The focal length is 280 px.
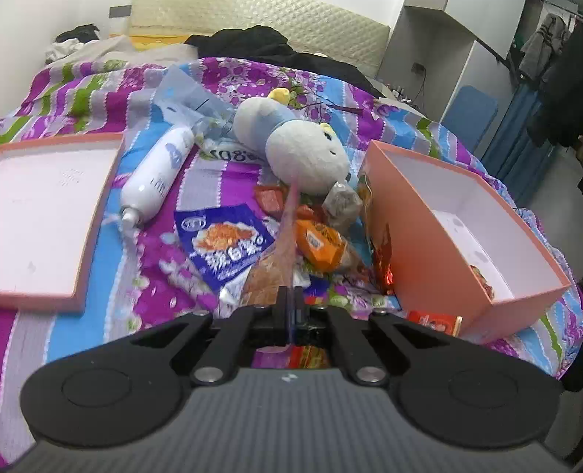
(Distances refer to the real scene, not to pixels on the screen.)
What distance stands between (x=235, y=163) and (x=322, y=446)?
0.48 meters

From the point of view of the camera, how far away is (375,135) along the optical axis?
69.5 cm

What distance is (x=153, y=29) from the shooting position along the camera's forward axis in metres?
1.24

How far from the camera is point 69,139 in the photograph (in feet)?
1.21

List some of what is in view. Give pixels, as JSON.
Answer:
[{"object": "red-topped clear snack bag", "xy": [276, 270]}]

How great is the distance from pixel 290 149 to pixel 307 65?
22.28 inches

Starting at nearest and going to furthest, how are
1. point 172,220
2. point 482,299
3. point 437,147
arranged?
point 482,299 → point 172,220 → point 437,147

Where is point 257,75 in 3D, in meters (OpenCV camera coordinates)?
(-0.081, -0.382, 0.571)

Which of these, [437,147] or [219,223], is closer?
[219,223]

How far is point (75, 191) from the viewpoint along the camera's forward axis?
315mm

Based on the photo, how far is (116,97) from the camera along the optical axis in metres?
0.47

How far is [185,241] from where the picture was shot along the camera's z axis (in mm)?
296

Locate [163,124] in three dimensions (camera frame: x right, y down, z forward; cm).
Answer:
(-26.8, -23.1, 49.4)

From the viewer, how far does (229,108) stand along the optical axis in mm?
519

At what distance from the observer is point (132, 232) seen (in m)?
0.28

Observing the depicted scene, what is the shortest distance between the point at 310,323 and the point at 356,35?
2.11m

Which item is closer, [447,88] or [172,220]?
[172,220]

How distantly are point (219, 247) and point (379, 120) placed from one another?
1.946 ft
